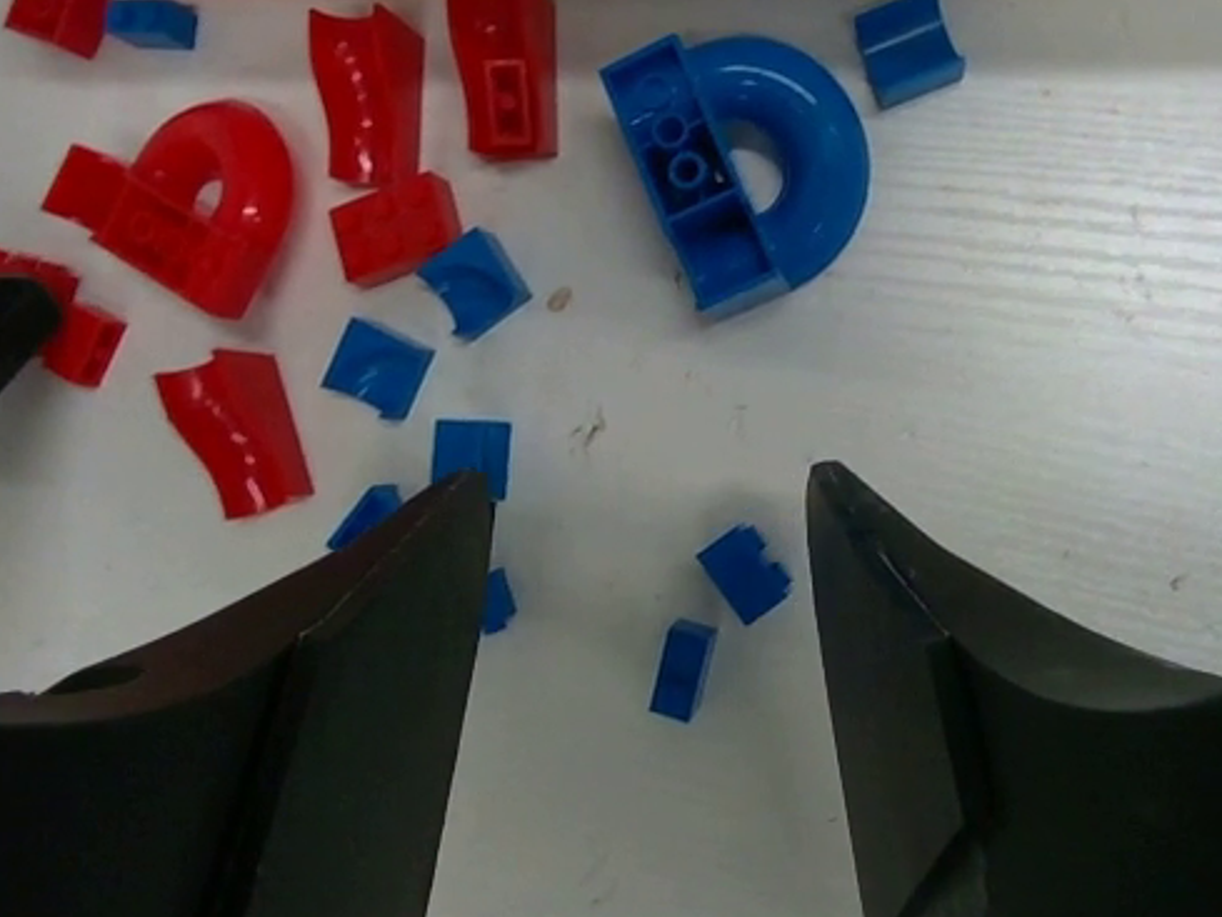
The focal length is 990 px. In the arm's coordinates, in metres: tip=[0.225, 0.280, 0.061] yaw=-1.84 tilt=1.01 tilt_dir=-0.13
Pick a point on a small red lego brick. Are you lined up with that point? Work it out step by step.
Small red lego brick: pixel (503, 21)
Where the gripper would land if lowered straight down: (703, 485)
Gap right in the image ≈ -0.034 m
Gap up in the image ≈ 0.088 m
Image right, in the arm's axes = (cos(yaw), sin(yaw)) = (cos(-1.84), sin(-1.84)) = (-0.266, -0.964)
Image up, in the arm's axes = (-sin(yaw), cos(yaw)) = (0.964, -0.266)
Move = gap right * image right + gap up * image up = -0.034 * (-0.266, -0.964) + 0.088 * (0.964, -0.266) = (0.094, 0.009) m
Goal = tip + move = (0.225, 0.280) + (0.094, 0.009) = (0.319, 0.289) m
Length of the move = sqrt(0.094^2 + 0.009^2) = 0.094 m
Lined up (within 0.02 m)? 0.094 >= 0.02, so no
